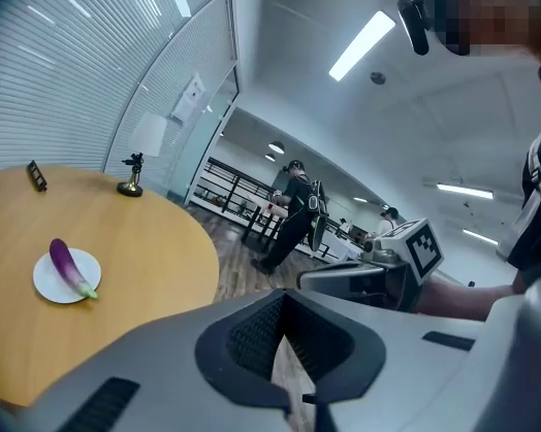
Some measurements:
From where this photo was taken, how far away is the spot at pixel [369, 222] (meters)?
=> 4.20
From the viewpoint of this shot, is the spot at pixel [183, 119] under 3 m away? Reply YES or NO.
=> YES.
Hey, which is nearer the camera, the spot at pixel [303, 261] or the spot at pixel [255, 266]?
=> spot at pixel [255, 266]
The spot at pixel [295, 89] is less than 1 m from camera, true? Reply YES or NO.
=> NO.
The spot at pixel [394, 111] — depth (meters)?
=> 2.07
